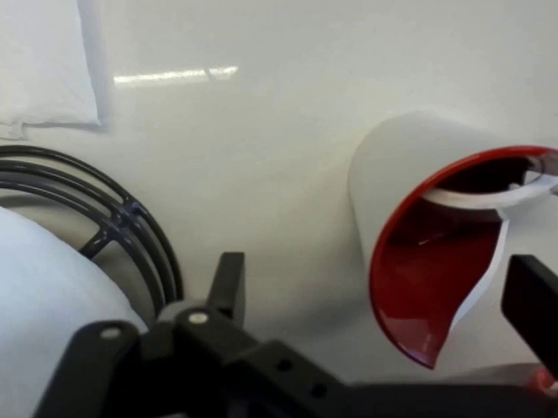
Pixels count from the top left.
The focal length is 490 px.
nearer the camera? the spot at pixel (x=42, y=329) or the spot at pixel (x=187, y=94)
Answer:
I'd say the spot at pixel (x=42, y=329).
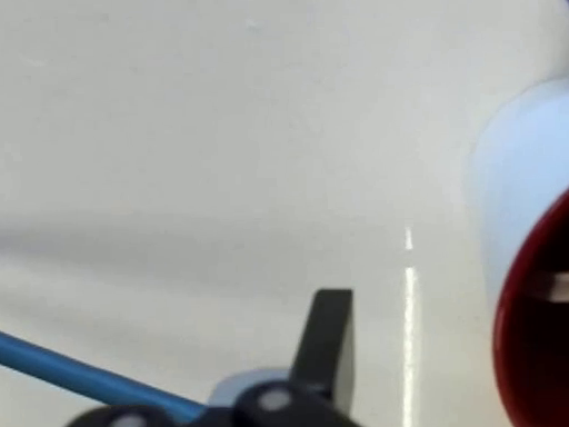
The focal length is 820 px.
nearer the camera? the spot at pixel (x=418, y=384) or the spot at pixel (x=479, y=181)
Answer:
I'd say the spot at pixel (x=479, y=181).
